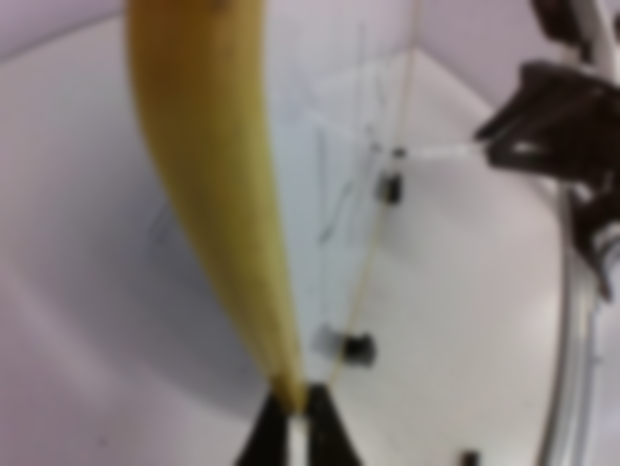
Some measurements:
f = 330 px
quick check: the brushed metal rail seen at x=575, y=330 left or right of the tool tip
Right.
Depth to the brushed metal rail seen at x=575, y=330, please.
12.3 inches.
